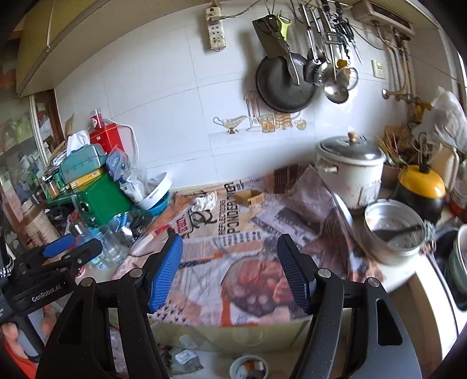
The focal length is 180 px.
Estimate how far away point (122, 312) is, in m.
0.049
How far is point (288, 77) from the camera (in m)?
0.482
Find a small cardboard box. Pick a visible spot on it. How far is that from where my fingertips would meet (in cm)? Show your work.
Where the fingertips would meet: pixel (230, 242), depth ≈ 12.9 cm
Small cardboard box: pixel (248, 198), depth ≈ 68.4 cm
Ahead = object depth - fingertip depth = 68.4 - 12.9 = 55.5 cm
Right of the fingertips ≈ 7.6 cm
Down from the fingertips ≈ -1.6 cm
Total distance = √(ahead² + right² + down²) = √(55.5² + 7.6² + (-1.6)²) = 56.0 cm
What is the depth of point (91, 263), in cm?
47.4
